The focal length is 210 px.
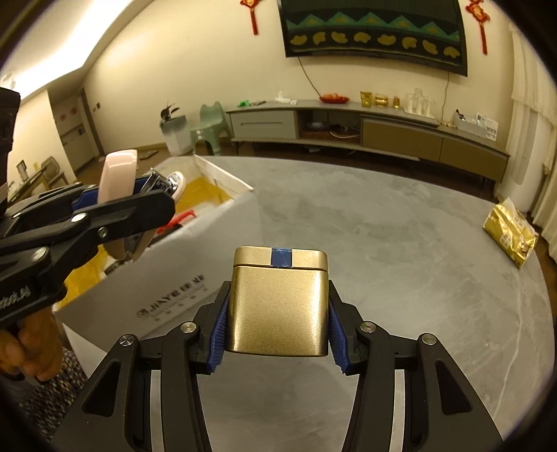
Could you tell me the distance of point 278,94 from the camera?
5.328 feet

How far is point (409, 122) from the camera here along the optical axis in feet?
3.49

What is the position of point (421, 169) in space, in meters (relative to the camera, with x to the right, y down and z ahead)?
(1.096, -0.453, 1.293)

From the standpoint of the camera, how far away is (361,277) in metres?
0.28

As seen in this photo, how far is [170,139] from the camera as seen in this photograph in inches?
83.98

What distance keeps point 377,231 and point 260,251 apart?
0.30 meters

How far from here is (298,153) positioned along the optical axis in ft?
5.68

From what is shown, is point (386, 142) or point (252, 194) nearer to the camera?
point (252, 194)

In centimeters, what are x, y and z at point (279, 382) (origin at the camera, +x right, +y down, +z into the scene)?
(0.5, 16.5, 19.0)

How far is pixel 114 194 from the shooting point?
8.0 centimetres

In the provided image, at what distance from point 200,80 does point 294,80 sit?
1088 mm

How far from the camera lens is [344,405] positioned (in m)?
0.16

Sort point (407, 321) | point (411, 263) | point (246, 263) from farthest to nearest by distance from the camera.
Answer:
point (411, 263) > point (407, 321) > point (246, 263)

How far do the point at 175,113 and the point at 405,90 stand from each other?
8.328 feet

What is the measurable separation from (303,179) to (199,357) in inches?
18.62

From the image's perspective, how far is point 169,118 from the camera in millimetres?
2057

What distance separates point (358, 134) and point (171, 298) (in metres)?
1.57

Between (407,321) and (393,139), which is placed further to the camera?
(393,139)

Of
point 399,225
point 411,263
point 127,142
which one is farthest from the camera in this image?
point 127,142

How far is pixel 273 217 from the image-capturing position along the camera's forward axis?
15.85 inches

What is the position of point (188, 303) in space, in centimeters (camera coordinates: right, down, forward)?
(-11.4, 9.6, 25.5)

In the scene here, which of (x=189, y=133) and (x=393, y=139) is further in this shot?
(x=189, y=133)

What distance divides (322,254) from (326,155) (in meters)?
1.69
